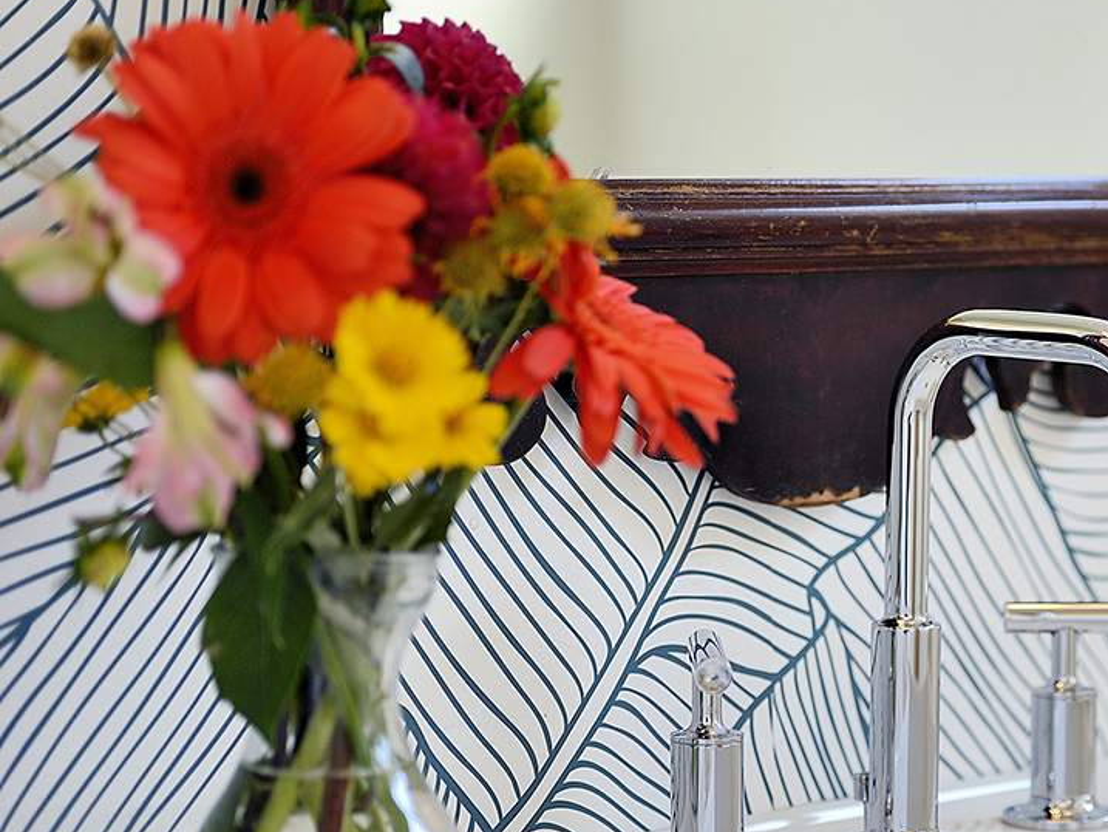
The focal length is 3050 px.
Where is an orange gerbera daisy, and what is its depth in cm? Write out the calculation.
Position in the image: (260, 177)
Endpoints: (193, 20), (326, 340)
Span in the image = √((326 - 193)² + (340 - 20)²) = 347 px
Physical span ≈ 10.3 cm
Depth = focal length × physical span / span in the image = 3050 × 10.3 / 347 = 90.5 cm
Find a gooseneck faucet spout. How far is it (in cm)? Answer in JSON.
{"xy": [906, 563], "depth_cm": 123.7}
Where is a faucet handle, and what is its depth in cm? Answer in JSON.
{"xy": [706, 794], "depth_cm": 119.3}
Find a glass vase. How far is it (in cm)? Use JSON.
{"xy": [336, 814], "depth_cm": 100.1}
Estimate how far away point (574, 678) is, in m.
1.247
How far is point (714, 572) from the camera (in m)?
1.293
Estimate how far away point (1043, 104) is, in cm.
138.8
